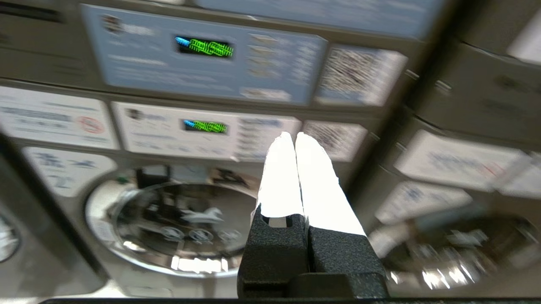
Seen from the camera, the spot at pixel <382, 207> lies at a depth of 63.4 centimeters.
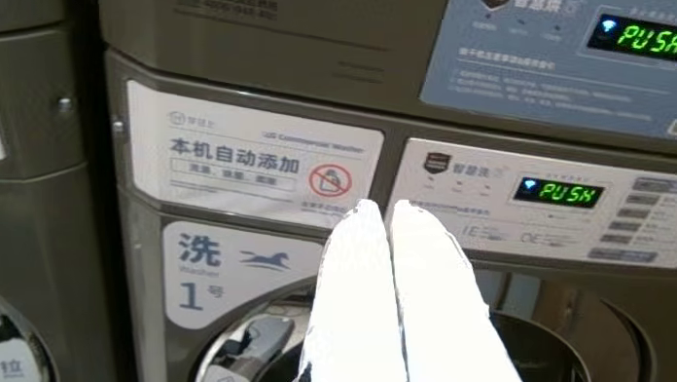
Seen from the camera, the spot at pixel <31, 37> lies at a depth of 47.1 centimeters.
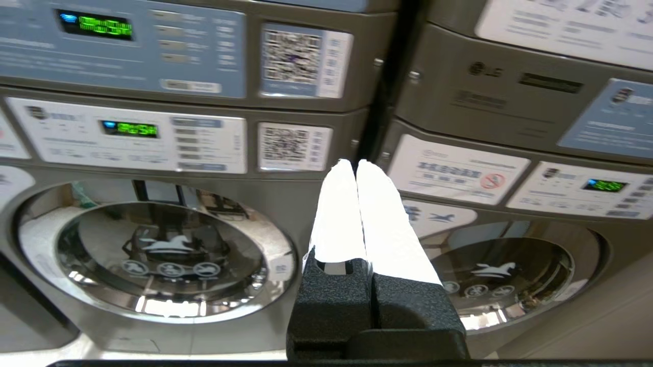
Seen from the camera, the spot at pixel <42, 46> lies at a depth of 35.8 centimeters.
